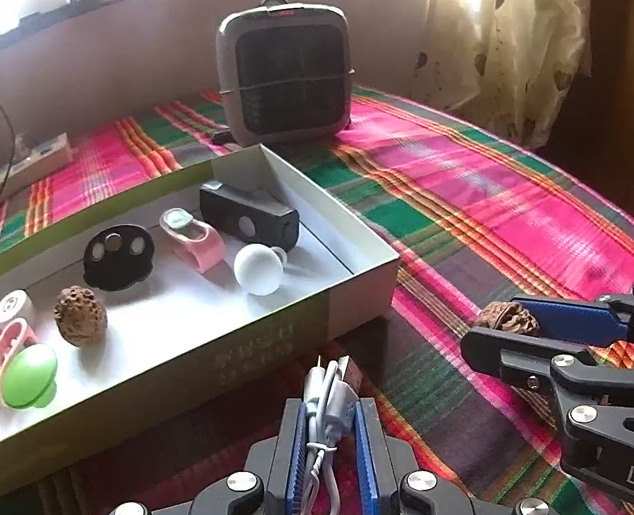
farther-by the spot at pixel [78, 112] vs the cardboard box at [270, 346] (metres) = 0.319
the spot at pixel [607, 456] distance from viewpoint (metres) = 0.058
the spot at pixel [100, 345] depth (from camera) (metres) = 0.164
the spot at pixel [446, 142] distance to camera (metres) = 0.359
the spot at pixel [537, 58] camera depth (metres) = 0.626
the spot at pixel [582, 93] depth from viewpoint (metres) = 0.693
